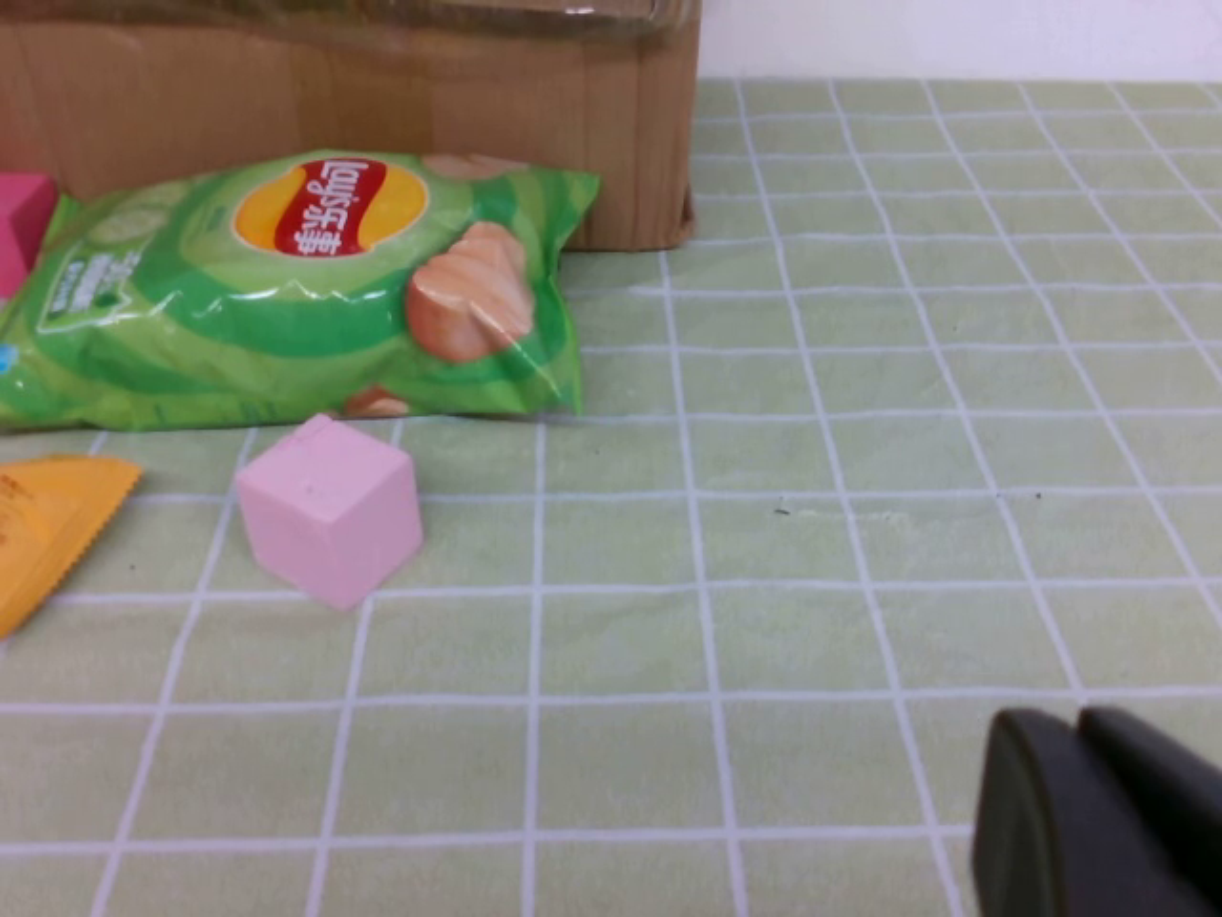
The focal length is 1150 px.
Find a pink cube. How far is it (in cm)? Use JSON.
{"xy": [329, 505], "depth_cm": 31.7}
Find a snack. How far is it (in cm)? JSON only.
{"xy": [48, 537], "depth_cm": 33.3}
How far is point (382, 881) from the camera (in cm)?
27.3
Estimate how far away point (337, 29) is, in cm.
42.7
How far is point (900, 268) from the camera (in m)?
0.48
